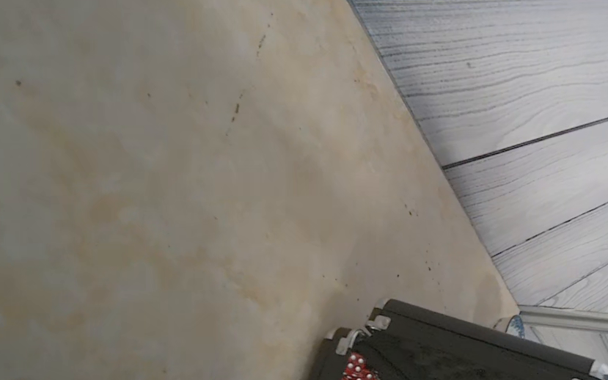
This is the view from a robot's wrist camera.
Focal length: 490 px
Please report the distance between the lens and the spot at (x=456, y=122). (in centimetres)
The spot at (x=456, y=122) sits about 52.7 centimetres away.

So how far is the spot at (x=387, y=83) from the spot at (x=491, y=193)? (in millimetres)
I'd say 214 millimetres.

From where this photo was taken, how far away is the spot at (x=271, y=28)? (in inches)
Roughly 15.5 inches.

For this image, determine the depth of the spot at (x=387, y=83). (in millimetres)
Looks like 513 millimetres.

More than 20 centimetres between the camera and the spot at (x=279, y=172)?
Yes.

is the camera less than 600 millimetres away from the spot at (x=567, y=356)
Yes.

